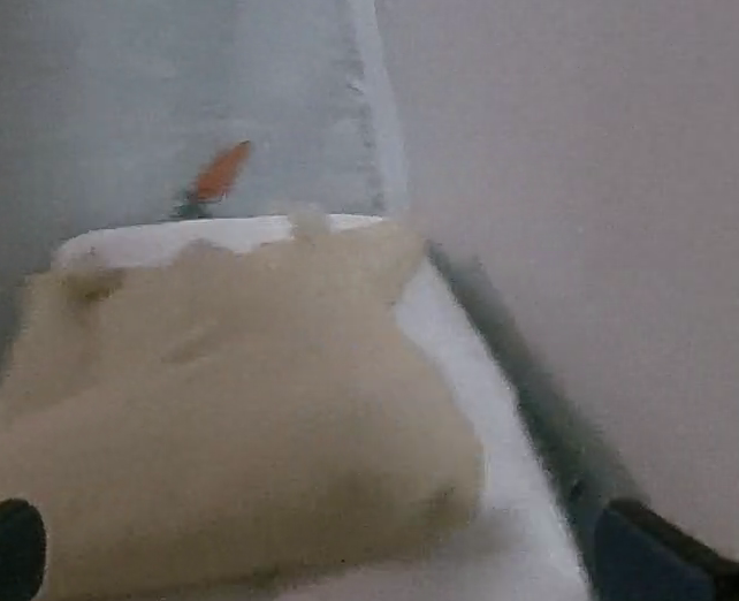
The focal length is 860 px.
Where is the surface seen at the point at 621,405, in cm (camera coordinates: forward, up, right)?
(38.0, -4.8, 11.6)

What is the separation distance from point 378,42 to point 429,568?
36.6 centimetres

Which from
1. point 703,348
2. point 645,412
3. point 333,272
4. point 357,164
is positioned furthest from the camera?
point 357,164

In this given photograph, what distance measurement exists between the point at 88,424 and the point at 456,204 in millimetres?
261

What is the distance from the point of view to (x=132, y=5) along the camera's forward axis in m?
0.51

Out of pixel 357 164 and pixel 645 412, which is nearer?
pixel 645 412

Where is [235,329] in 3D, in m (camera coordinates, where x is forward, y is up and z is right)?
(0.420, -0.015, -0.066)

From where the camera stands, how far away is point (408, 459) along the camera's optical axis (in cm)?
33.0

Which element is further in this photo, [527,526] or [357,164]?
[357,164]

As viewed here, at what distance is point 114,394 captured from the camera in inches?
14.88

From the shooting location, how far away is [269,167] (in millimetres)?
585

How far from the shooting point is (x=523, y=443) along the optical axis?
0.40 m

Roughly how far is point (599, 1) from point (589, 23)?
0.47 inches

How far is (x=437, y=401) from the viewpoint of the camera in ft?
1.15

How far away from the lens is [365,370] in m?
0.38

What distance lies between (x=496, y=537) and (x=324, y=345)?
4.74 inches

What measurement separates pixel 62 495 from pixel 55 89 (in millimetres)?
297

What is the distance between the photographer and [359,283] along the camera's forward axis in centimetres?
44.6

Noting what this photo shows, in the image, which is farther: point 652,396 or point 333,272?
point 333,272

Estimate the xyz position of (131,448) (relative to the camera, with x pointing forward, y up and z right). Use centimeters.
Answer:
(34.2, -6.1, -9.8)

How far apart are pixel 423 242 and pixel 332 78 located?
0.428 ft

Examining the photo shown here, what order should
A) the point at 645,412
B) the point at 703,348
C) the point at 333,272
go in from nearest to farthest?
the point at 703,348, the point at 645,412, the point at 333,272

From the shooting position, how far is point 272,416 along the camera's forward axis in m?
0.35
